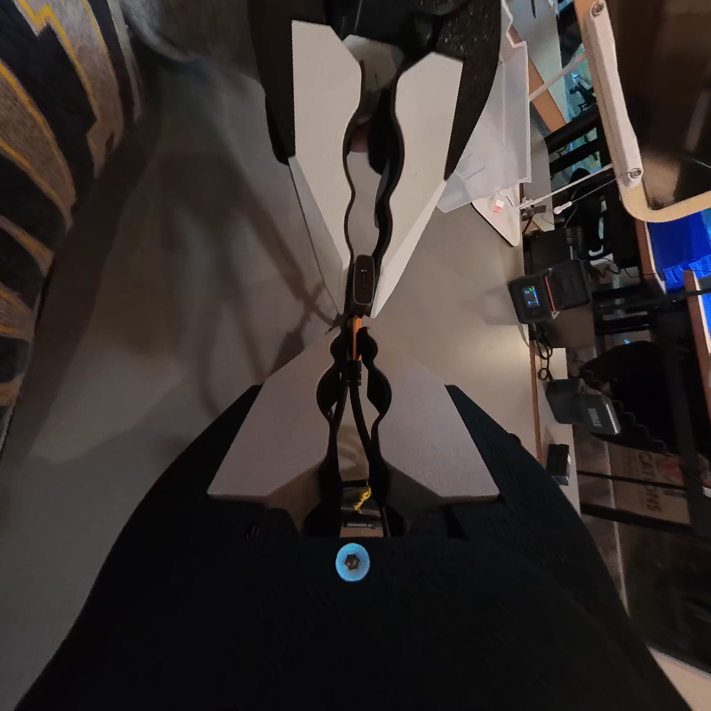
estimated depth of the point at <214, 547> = 5.6 centimeters
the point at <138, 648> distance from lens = 4.1 centimeters
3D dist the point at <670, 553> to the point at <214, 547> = 427.5 centimeters
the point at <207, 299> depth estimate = 19.9 centimeters
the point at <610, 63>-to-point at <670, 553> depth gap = 233.9 centimeters
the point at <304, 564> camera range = 5.0 centimeters
